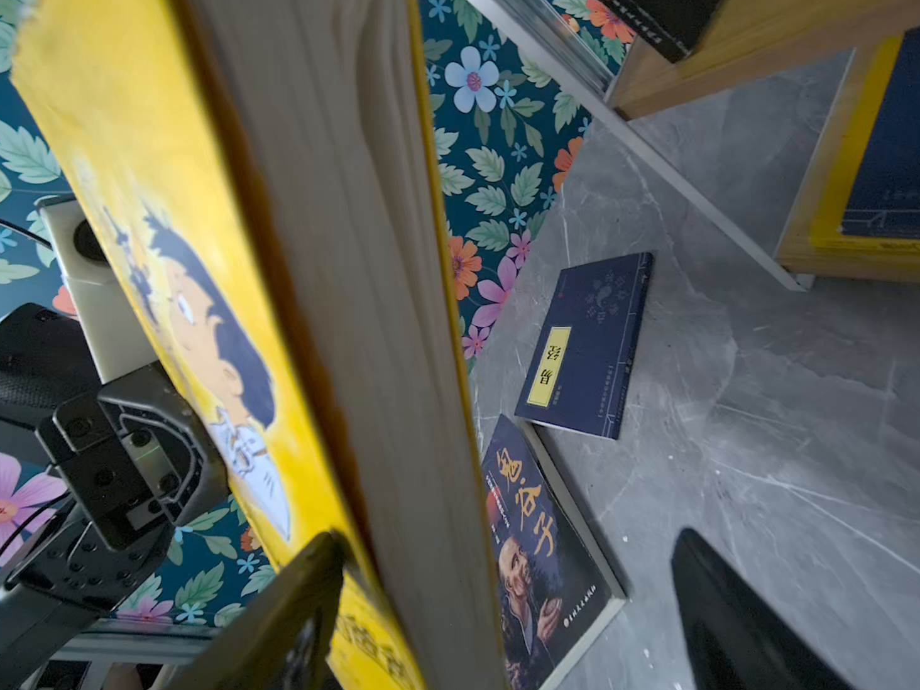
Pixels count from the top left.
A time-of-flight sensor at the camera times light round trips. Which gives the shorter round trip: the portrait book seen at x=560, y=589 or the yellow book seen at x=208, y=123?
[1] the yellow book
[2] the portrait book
1
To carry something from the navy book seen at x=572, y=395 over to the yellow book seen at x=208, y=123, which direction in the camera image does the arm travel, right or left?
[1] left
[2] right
1
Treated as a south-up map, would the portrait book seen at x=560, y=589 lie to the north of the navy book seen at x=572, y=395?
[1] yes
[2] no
1
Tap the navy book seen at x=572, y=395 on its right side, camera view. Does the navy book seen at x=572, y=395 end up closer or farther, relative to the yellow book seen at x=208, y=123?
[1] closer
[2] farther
1
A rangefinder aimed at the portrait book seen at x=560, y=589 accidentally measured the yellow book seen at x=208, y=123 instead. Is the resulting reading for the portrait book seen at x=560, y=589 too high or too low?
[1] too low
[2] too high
1
